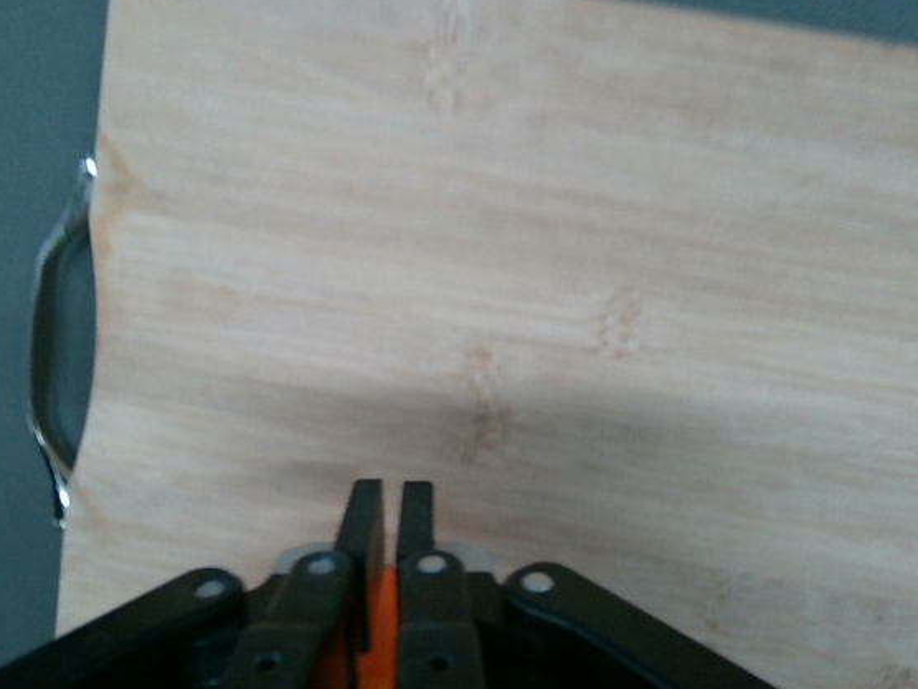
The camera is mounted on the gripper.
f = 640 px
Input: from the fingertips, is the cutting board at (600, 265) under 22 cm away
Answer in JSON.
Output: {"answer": true}
